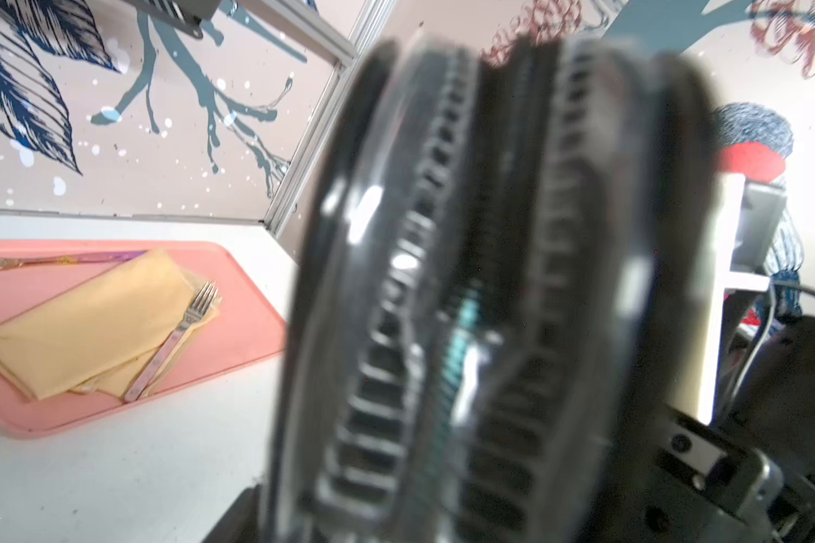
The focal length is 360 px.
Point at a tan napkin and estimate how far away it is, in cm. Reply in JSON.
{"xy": [89, 332], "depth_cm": 42.9}
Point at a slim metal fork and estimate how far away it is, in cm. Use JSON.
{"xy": [201, 303], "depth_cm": 56.1}
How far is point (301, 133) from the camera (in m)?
0.858
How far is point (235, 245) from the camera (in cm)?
76.7
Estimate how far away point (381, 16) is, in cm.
74.8
